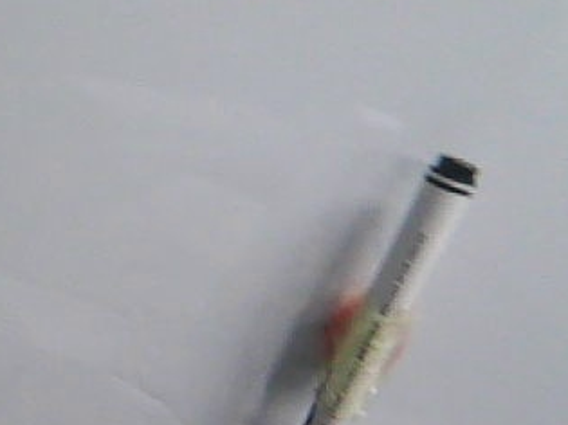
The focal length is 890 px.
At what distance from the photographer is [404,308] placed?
28.6cm

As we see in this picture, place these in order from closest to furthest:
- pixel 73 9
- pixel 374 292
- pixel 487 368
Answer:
pixel 73 9 < pixel 374 292 < pixel 487 368

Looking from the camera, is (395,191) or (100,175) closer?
(100,175)

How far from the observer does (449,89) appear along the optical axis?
0.930 ft

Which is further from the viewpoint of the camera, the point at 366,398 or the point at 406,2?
the point at 366,398

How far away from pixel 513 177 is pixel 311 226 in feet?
0.22

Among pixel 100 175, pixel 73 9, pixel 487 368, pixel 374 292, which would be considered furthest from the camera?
pixel 487 368

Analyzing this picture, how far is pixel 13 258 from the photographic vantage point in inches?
10.57

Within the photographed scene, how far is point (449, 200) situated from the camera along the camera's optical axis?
0.28 metres

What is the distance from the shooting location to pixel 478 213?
0.30 m

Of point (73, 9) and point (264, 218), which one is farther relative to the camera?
point (264, 218)

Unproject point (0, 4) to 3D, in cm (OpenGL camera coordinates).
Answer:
(-7.7, 5.7, -23.9)

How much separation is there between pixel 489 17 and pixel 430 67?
22 millimetres

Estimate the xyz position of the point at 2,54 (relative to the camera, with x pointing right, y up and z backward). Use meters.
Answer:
(-0.079, 0.044, -0.244)

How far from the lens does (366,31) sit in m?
0.27

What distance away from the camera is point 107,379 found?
0.966 feet

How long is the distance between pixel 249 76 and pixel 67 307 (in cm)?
9.3

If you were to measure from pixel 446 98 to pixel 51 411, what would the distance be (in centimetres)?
16.5

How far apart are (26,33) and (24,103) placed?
2.0 centimetres

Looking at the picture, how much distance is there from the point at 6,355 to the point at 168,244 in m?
0.07

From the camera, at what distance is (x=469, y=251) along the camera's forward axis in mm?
309

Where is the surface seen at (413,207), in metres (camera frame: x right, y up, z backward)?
(0.040, 0.001, -0.281)

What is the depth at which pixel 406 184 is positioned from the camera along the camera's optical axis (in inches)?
11.54
